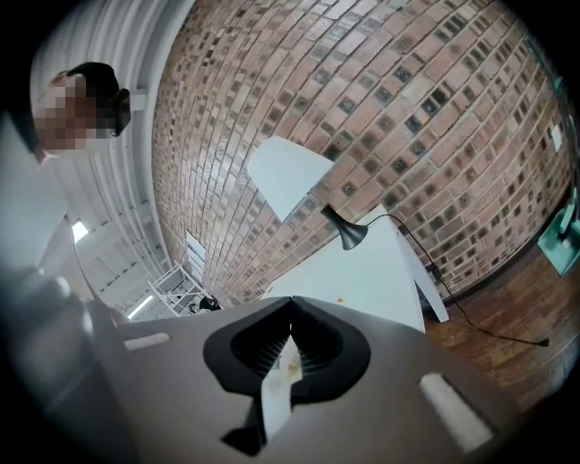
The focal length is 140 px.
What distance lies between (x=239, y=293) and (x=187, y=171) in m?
1.230

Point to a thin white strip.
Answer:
[275, 385]

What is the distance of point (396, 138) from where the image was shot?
11.55 inches

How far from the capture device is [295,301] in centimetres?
9.5

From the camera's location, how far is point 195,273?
5.962 ft

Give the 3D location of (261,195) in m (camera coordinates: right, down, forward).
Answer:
(-0.135, -0.159, 0.594)

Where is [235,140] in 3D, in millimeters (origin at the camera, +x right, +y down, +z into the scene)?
(-243, -393, 503)

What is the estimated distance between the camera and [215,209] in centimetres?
79.1

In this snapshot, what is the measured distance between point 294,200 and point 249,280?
38.47 inches

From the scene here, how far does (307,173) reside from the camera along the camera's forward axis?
283mm

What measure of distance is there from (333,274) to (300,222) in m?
0.285

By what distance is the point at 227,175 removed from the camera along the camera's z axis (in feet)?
2.017

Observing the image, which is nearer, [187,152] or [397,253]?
[397,253]

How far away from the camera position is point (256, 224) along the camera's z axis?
0.697 meters

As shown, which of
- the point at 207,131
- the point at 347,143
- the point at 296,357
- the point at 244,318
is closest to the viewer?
the point at 244,318

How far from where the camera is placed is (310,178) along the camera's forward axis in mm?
281

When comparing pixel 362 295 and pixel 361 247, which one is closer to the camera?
pixel 362 295

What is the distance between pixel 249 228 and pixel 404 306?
723 millimetres
